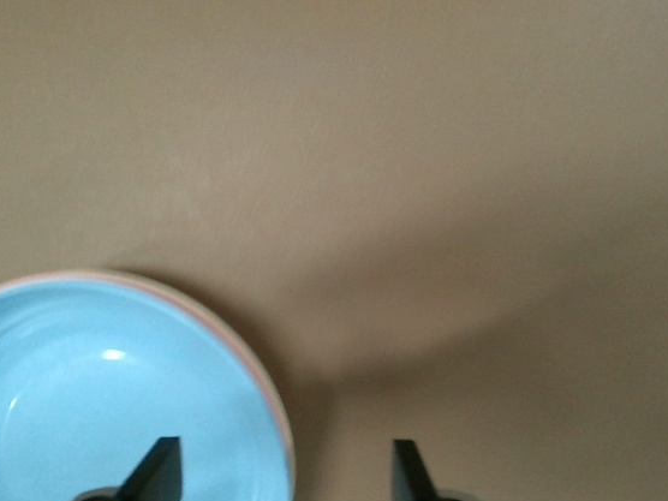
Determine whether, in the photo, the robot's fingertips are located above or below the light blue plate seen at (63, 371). below
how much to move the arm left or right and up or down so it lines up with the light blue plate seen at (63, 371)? left 12.5 cm, up 0.7 cm
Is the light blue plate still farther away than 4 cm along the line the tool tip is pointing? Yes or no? yes
